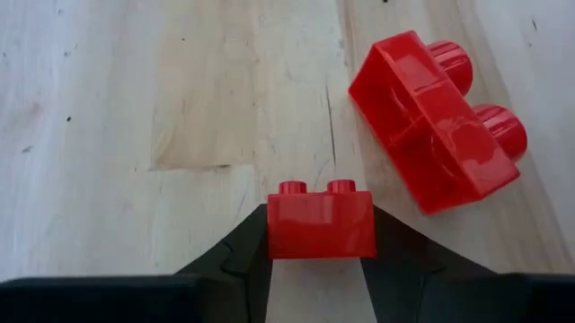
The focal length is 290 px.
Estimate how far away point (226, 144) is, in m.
0.126
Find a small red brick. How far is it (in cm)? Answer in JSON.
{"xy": [321, 223], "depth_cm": 8.5}
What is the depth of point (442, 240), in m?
0.115
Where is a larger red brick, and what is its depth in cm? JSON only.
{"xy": [429, 126], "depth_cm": 9.6}
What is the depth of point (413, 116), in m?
0.101
